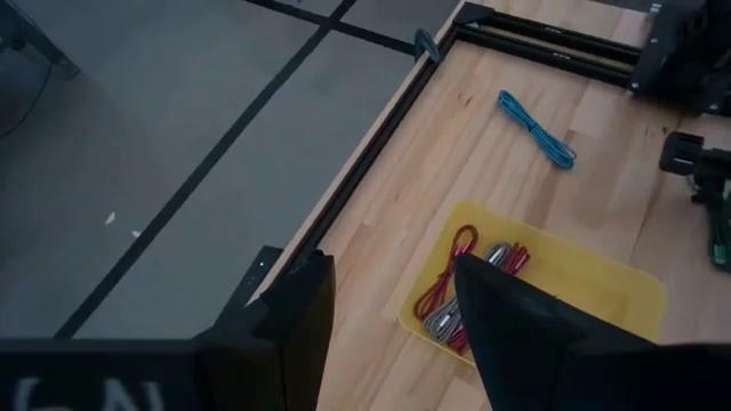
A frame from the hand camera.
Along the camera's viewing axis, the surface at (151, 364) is 0.03 m out.
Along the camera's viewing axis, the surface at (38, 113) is 2.16 m out.
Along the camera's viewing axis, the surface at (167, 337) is 1.46 m out.
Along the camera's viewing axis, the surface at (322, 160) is 1.75 m out.
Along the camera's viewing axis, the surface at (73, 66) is 2.25 m out.
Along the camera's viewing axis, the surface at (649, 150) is 0.56 m out.
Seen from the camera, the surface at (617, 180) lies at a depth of 0.55 m.
